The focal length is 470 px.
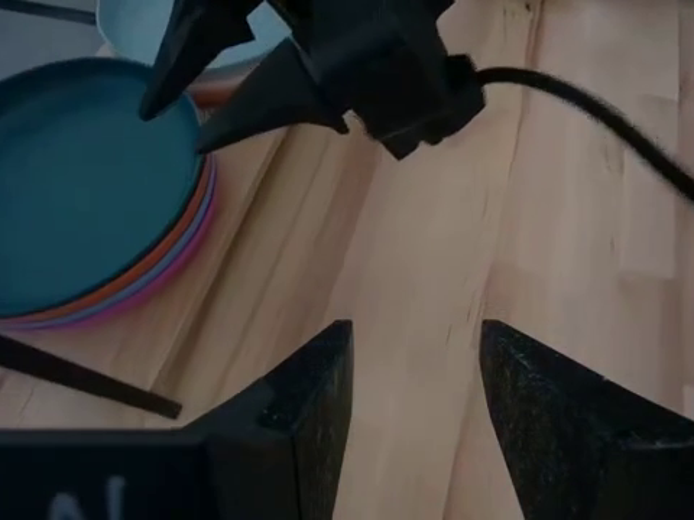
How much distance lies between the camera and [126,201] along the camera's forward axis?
316mm

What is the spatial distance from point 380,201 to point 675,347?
0.797ft

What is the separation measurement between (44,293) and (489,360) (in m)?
0.276

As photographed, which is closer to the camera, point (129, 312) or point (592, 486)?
point (592, 486)

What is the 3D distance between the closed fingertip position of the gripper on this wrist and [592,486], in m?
0.052

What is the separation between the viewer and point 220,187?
1.159ft

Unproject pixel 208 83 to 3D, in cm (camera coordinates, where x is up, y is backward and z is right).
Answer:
(13.6, -36.8, -10.5)

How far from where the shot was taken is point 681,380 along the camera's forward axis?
298 mm

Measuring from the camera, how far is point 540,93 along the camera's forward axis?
431 millimetres

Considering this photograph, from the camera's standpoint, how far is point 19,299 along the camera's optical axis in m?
0.280

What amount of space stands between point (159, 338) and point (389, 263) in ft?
0.550

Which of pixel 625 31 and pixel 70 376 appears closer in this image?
pixel 70 376

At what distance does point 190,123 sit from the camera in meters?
0.321

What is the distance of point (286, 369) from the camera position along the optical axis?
80 mm

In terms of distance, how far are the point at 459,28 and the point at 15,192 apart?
42.2 cm

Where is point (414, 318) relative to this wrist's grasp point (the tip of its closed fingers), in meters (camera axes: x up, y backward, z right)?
(-0.022, -0.229, 0.031)

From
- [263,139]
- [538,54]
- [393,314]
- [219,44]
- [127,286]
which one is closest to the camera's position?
[219,44]

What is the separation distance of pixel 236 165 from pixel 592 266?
28.2cm

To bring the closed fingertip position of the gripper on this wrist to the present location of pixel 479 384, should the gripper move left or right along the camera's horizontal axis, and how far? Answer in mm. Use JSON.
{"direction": "right", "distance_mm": 71}

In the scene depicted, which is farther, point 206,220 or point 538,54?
point 538,54

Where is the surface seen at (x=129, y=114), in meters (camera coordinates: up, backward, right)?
(0.104, -0.345, -0.154)

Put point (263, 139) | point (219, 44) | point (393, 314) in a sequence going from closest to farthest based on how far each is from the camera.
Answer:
point (219, 44) < point (393, 314) < point (263, 139)

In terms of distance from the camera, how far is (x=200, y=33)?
0.644ft

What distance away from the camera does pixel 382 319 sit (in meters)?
0.338

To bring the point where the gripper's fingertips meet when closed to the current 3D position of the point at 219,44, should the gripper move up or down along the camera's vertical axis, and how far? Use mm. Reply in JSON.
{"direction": "up", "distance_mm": 111}

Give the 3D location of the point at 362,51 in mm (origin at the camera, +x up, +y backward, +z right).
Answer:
(72, -161, 5)

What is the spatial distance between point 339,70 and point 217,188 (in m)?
0.206
